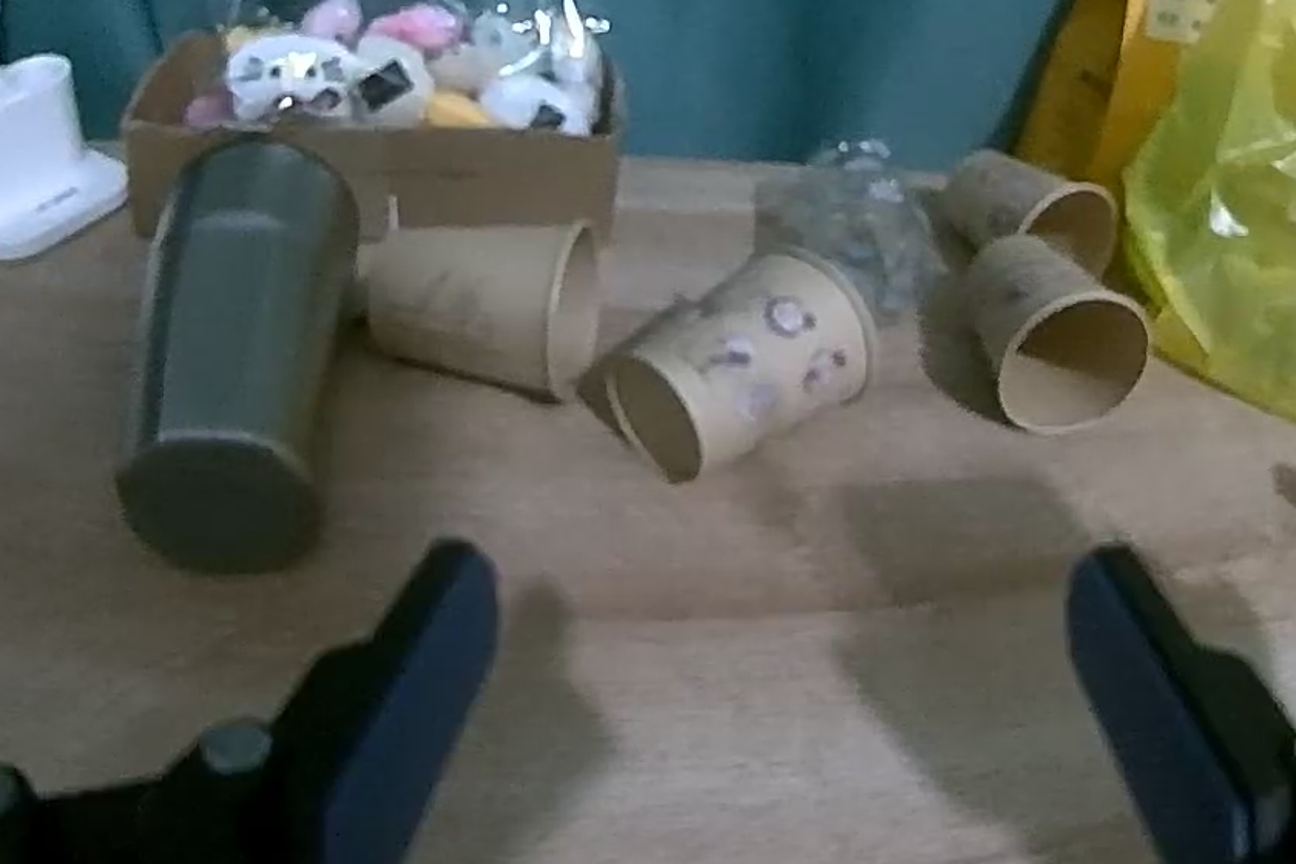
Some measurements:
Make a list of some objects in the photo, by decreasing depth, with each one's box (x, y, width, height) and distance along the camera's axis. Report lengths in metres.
1. brown paper cup: [940, 150, 179, 126]; 0.523 m
2. plush toy: [432, 12, 97, 84]; 0.462 m
3. plush toy: [478, 73, 119, 63]; 0.458 m
4. brown paper cup: [963, 235, 186, 197]; 0.445 m
5. plush toy: [366, 2, 98, 55]; 0.435 m
6. cardboard box: [122, 32, 501, 206]; 0.431 m
7. plush toy: [352, 32, 82, 96]; 0.410 m
8. plush toy: [224, 32, 140, 91]; 0.375 m
9. brown paper cup: [606, 250, 269, 233]; 0.346 m
10. brown paper cup: [356, 222, 244, 178]; 0.343 m
11. grey tumbler: [116, 137, 242, 435]; 0.290 m

